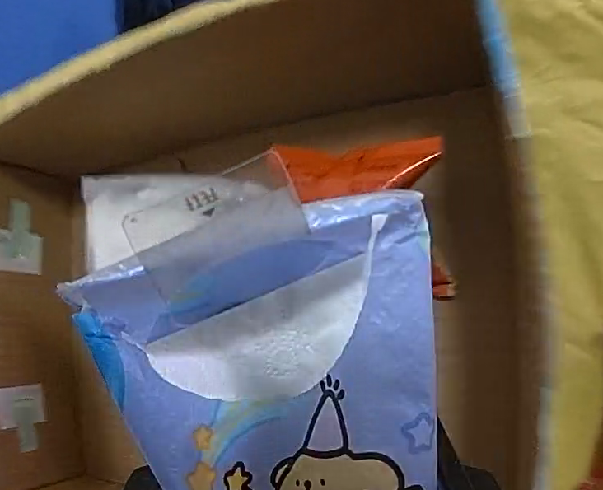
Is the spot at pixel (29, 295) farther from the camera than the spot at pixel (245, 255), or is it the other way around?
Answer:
spot at pixel (29, 295)
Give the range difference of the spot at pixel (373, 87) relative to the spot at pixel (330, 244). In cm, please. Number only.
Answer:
14.9
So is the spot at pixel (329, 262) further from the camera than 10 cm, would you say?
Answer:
no
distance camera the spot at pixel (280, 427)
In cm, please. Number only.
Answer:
7.8
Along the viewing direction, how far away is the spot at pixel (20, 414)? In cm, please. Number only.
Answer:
31.1
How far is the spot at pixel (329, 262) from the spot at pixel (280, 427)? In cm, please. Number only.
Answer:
2.8
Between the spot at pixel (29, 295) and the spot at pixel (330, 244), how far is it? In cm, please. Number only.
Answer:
33.2
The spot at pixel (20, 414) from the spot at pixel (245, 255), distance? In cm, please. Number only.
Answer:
32.4
